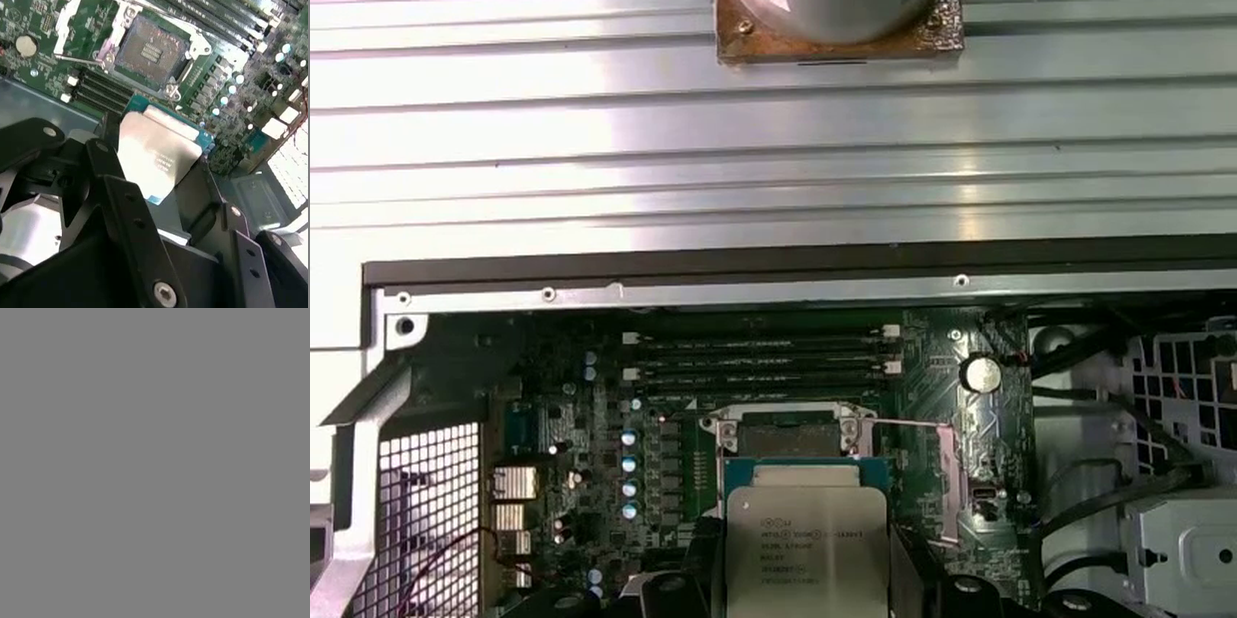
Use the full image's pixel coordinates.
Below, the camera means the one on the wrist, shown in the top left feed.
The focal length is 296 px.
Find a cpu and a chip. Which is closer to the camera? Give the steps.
Cpu: at (157, 151), depth ~ 14.8 cm
Chip: at (151, 51), depth ~ 29.1 cm
Depths: 14.8 < 29.1
Answer: cpu
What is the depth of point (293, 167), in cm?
28.5
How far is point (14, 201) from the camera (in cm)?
10.3
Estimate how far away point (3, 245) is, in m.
0.370
